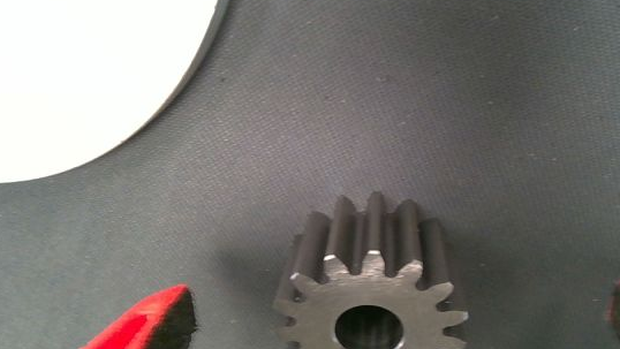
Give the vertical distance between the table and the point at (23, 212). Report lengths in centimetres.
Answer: 0.0 cm
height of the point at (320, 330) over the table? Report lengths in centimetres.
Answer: 2.7 cm
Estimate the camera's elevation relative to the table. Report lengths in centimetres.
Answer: 9.4 cm
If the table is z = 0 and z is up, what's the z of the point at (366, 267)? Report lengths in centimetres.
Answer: 2.7 cm
